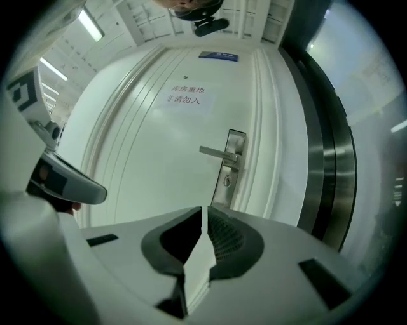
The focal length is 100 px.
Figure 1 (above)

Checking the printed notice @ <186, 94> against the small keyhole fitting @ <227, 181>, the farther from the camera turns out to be the printed notice.
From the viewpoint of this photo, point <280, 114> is 32.3 cm away.
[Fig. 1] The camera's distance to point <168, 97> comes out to 44.8 cm.
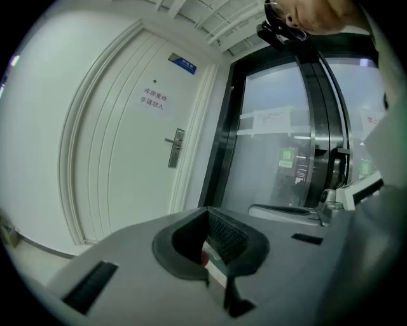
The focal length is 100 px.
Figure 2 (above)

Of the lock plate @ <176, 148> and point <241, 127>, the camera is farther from point <241, 127>.
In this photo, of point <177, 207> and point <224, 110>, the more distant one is point <224, 110>.
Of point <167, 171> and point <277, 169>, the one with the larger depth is point <167, 171>.
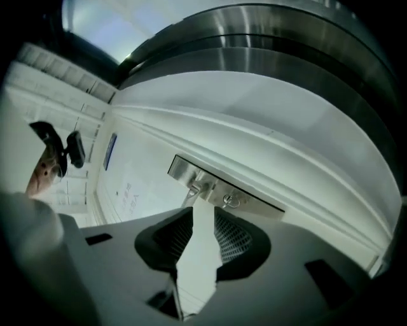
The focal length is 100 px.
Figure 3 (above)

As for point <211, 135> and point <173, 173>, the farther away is point <173, 173>.
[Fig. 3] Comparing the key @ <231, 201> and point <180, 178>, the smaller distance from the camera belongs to the key @ <231, 201>.
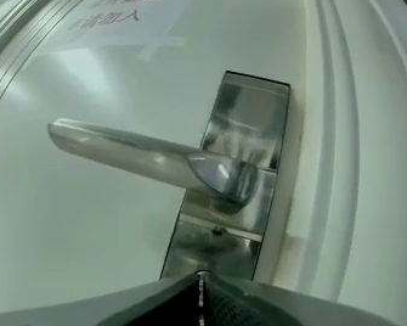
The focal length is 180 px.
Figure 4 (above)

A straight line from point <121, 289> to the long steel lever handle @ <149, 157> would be 11.5 cm long.
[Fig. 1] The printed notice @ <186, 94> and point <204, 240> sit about 68.3 cm from each other.
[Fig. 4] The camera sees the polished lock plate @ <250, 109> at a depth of 16.4 cm.
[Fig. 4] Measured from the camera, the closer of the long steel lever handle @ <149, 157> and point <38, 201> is the long steel lever handle @ <149, 157>.
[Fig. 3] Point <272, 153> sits 15.5 cm from the camera.
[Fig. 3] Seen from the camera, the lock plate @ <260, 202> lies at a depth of 18.1 cm.
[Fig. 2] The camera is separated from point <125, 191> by 58.1 cm.
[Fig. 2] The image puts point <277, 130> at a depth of 62.6 cm.
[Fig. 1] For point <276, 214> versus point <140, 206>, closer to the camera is point <276, 214>.
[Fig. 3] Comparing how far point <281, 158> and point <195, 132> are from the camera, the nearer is point <281, 158>.
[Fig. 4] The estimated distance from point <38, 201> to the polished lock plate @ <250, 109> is 24.0 cm.
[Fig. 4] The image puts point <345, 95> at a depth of 13.0 cm.
